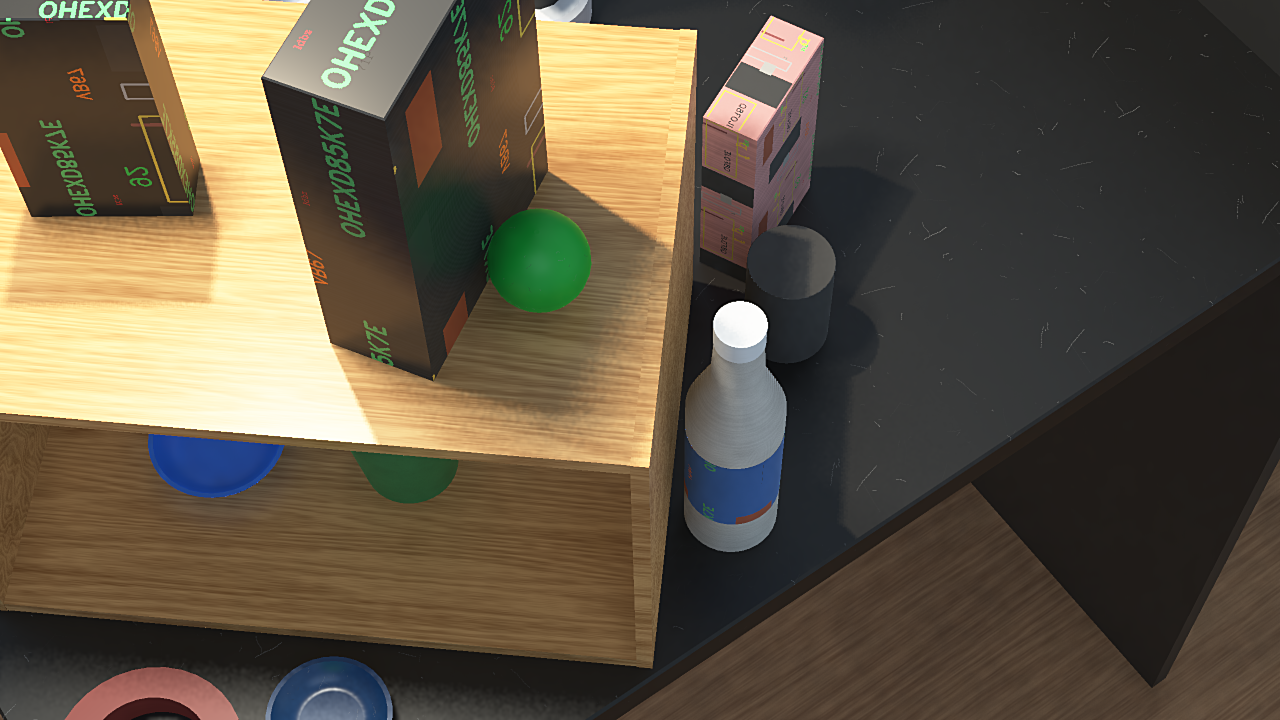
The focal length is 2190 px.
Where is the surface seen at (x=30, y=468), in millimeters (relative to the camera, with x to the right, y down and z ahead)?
(-390, 69, 1403)

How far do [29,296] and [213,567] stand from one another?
269 millimetres

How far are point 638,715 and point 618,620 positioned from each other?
0.982 m

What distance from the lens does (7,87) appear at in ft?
3.623

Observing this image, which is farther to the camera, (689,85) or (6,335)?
(689,85)

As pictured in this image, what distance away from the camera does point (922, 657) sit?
235.1 centimetres

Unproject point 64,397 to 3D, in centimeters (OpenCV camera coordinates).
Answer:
(-30.2, 2.0, 114.9)

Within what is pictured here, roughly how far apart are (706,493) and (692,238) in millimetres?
190

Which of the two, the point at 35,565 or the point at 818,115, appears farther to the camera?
the point at 818,115

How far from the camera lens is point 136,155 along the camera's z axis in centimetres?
115.5

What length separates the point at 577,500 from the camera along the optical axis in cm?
140.5

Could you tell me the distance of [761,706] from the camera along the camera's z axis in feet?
7.629

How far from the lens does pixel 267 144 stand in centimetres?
122.9

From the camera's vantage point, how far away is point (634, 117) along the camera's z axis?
4.053ft

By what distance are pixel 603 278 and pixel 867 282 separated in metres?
0.361

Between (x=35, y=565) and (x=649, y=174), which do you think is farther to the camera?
(x=35, y=565)

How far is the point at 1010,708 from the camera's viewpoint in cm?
232.1
